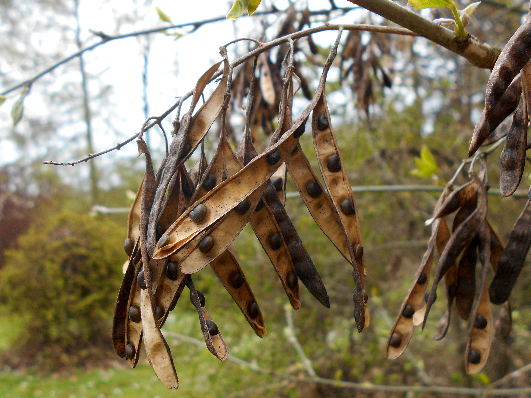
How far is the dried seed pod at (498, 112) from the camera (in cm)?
18.9
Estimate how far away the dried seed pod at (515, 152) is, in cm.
19.0
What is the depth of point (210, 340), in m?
0.20
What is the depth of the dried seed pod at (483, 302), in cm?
23.4
